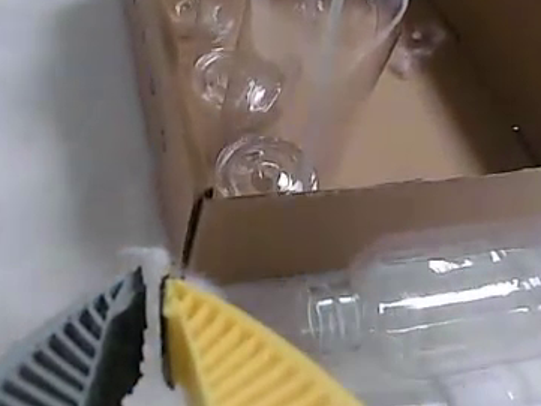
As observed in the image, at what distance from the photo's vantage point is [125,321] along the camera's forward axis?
0.367ft

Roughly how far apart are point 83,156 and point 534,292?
0.521ft

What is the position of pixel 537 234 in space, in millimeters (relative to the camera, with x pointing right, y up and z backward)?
(91, -10, -246)

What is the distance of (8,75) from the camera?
24.1 cm

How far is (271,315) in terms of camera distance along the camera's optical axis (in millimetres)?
213

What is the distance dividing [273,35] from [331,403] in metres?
0.120

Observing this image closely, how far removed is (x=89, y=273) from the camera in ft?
0.675

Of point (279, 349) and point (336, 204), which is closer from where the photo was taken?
point (279, 349)

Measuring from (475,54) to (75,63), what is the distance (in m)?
0.167

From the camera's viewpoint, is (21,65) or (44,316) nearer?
(44,316)

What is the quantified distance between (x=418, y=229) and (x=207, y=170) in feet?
0.265

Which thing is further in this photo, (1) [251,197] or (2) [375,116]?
(2) [375,116]

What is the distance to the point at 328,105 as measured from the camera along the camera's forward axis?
0.663ft

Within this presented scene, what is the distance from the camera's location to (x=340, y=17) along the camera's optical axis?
173 mm

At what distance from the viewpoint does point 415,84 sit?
283 mm

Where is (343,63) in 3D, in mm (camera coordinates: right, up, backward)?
(20, 38, -184)

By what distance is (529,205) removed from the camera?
0.224 m

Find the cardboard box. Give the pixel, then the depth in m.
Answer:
(424, 213), 0.213 m
